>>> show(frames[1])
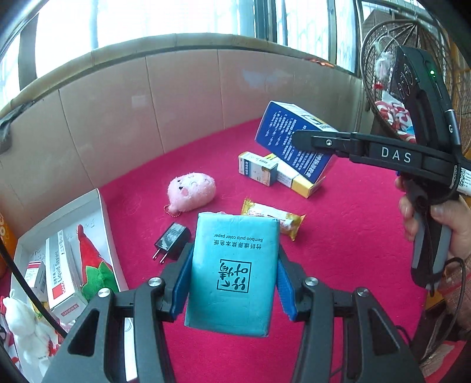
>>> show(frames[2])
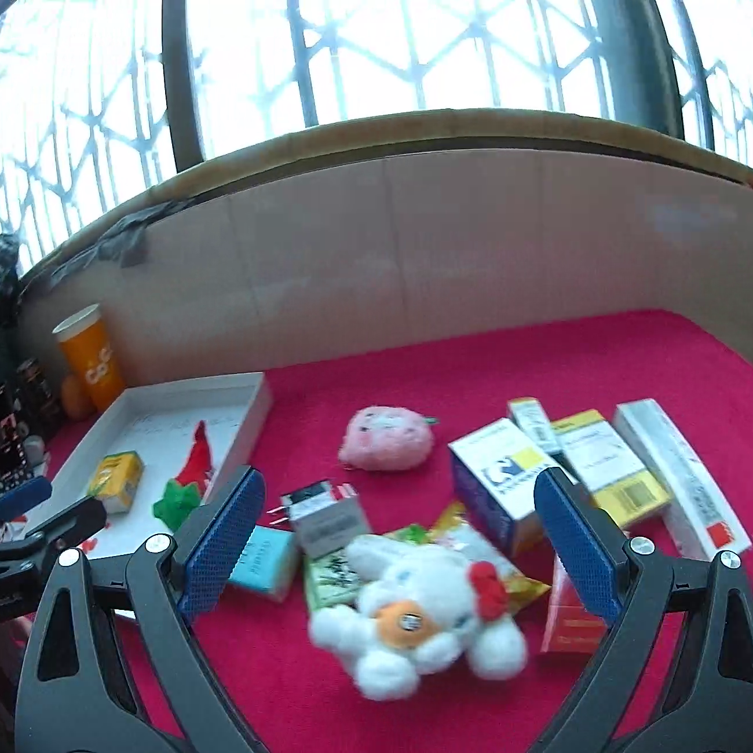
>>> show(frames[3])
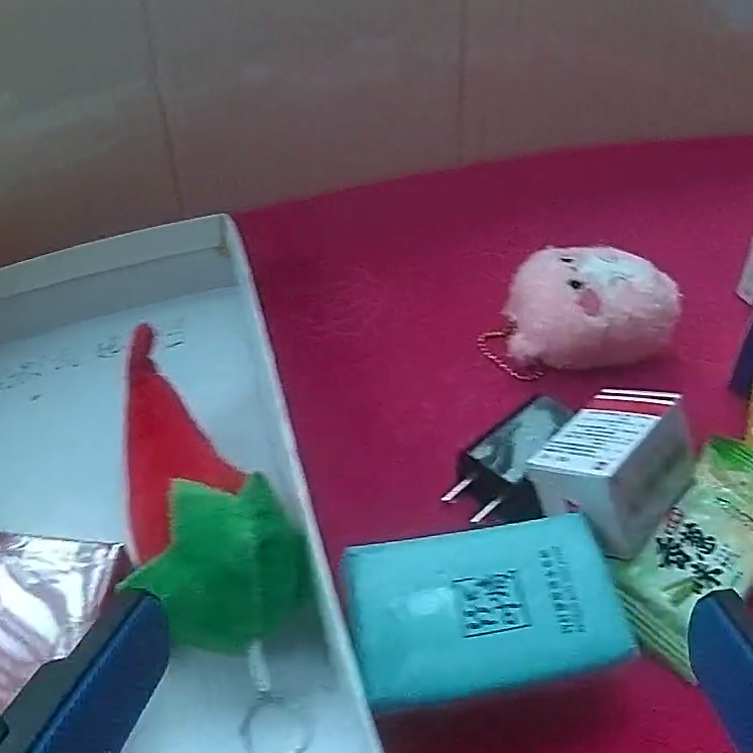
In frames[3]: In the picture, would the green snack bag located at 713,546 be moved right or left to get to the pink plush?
left

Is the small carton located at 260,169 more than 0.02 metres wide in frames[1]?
yep

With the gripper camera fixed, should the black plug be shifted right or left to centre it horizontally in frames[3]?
left

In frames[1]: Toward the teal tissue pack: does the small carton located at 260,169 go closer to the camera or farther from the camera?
closer

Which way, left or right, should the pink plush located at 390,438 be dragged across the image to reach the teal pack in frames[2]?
left

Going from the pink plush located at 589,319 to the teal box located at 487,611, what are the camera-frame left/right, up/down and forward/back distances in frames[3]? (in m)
left by 0.048 metres, down by 0.089 metres, back by 0.079 metres

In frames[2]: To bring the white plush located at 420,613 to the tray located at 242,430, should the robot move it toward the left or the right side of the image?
left

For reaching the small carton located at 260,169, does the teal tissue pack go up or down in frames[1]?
up

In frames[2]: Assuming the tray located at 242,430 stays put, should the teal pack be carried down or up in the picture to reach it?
up

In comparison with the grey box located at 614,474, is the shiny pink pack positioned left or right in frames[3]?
left

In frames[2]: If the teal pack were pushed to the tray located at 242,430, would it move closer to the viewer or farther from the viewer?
farther

